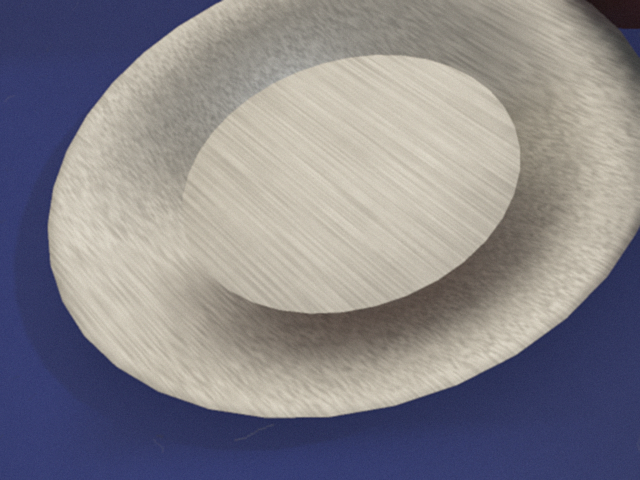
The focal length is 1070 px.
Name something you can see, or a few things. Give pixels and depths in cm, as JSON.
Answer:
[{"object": "plate", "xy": [348, 197], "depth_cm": 38.7}]

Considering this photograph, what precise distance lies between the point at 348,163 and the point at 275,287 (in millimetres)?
59

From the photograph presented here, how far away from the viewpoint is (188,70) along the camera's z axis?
17.36 inches

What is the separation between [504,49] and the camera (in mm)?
409

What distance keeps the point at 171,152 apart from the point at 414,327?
13.6cm

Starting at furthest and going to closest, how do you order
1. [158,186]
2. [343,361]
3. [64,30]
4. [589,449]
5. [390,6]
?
[64,30], [390,6], [158,186], [343,361], [589,449]

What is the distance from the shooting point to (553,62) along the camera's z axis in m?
0.40

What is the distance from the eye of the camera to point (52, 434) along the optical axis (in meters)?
0.36

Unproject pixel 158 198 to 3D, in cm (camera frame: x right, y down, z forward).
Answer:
(-6.1, -1.6, 40.5)

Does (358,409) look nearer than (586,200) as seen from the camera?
Yes

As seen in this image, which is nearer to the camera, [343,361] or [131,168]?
[343,361]

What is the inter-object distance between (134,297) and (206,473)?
0.230ft

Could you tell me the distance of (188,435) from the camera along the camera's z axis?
34.3cm

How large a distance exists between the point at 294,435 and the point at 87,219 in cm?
12.1

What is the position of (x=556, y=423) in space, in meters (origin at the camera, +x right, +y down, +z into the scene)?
(0.070, 0.054, 0.316)

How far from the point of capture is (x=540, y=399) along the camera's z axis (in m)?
0.32

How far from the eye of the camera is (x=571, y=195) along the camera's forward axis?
0.35 meters

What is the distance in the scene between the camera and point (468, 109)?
0.40 metres
